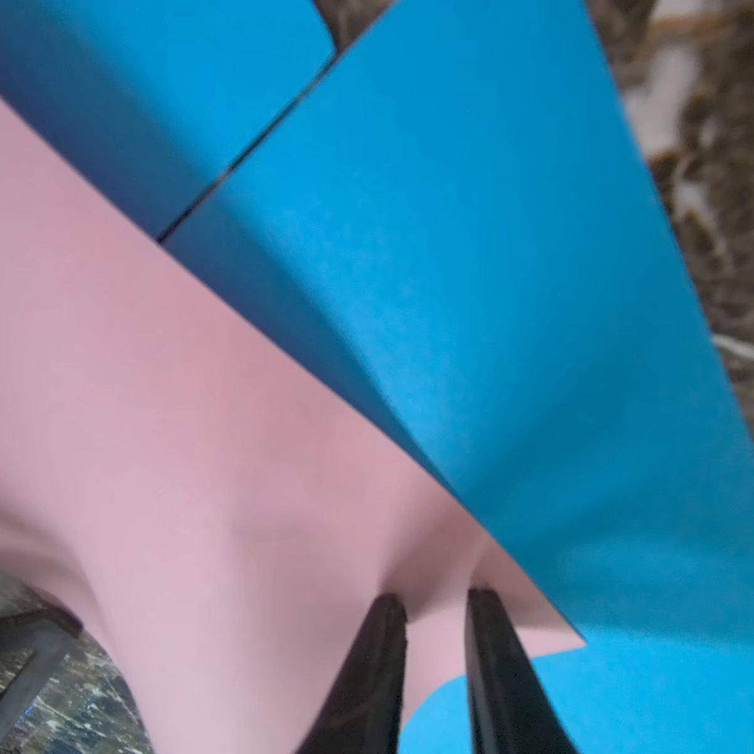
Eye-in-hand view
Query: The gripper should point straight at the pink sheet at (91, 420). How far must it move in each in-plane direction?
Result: 6.9 centimeters left and 4.3 centimeters up.
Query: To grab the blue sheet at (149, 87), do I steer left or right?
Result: Hmm, left.
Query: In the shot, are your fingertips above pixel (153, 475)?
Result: No.
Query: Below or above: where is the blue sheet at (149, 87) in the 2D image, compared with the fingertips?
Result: In the 2D image, the blue sheet at (149, 87) is above the fingertips.
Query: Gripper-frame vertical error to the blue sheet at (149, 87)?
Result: Moving 9.5 centimeters up aligns it.
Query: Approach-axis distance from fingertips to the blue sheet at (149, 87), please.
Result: Close to 0.7 centimeters.
